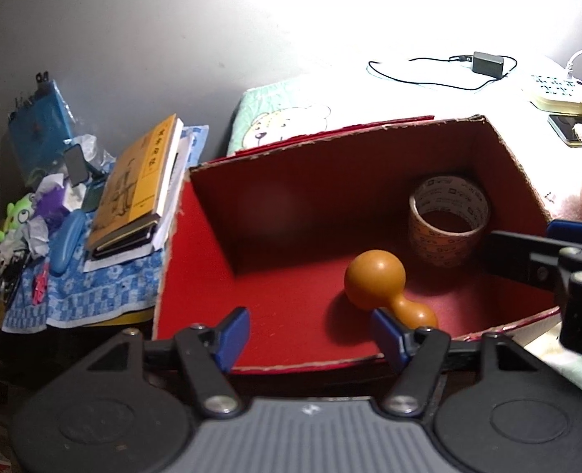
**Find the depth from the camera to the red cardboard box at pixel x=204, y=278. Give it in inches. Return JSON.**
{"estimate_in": 11.1}

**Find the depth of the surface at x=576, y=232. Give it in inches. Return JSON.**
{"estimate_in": 4.0}

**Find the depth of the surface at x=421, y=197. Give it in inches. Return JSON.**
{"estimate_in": 12.1}

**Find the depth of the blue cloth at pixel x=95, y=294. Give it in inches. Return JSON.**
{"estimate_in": 16.8}

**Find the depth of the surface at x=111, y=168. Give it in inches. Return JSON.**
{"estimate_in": 24.9}

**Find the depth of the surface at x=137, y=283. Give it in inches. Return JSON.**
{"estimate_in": 16.3}

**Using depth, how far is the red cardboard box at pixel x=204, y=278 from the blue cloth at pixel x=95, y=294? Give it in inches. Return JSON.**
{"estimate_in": 11.2}

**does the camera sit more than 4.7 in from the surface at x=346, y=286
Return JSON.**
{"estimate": true}

